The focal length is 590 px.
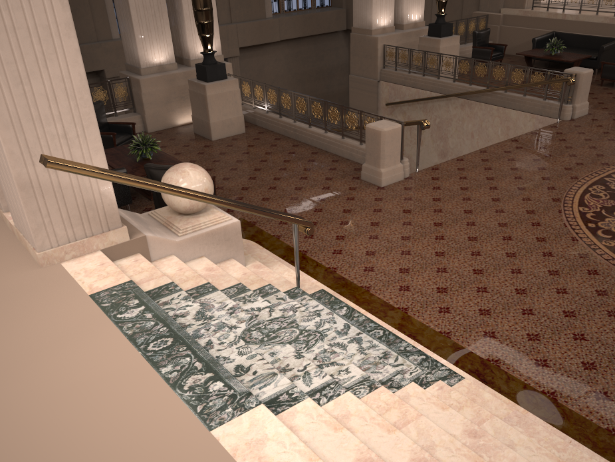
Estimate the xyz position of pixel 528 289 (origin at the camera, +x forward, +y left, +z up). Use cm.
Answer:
(587, -224, -59)

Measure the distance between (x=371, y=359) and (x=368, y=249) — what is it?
2648 millimetres

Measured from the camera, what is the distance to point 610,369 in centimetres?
471

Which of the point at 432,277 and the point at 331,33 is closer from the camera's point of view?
the point at 432,277

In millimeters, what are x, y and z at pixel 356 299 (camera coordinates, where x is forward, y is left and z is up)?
(5862, -490, -686)

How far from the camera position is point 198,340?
3.95m

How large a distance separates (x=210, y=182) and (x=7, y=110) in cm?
188

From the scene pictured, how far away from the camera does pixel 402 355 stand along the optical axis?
4526mm

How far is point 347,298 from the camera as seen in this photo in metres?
5.88

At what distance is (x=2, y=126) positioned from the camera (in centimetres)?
426

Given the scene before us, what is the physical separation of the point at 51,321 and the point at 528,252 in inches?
196

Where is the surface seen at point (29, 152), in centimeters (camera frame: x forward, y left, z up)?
(443, 203, 56)

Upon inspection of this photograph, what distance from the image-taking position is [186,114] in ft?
38.8

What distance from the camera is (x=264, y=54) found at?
21.0 m

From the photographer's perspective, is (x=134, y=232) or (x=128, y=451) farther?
(x=134, y=232)

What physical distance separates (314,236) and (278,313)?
8.59ft

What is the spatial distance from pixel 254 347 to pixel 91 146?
2056mm

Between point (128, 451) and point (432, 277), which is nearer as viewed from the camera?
point (128, 451)

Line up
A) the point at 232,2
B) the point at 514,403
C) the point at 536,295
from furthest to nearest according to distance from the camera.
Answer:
the point at 232,2
the point at 536,295
the point at 514,403

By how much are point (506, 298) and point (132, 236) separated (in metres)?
3.59

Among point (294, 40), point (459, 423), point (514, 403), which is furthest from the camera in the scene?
point (294, 40)

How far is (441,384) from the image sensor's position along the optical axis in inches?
165

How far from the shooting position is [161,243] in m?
5.29
